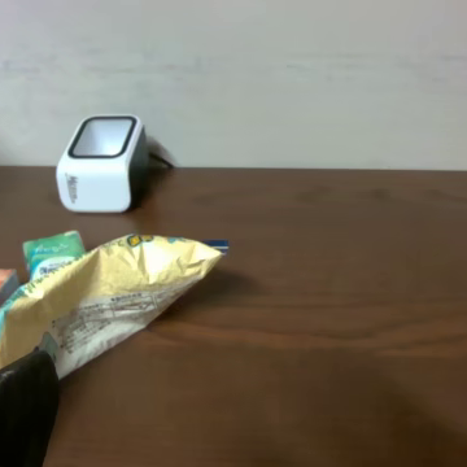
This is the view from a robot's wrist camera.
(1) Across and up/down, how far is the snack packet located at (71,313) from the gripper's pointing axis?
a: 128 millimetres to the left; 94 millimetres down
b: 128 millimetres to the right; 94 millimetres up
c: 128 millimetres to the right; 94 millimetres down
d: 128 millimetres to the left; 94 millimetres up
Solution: a
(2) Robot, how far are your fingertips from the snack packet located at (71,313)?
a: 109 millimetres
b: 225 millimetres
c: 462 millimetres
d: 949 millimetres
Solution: b
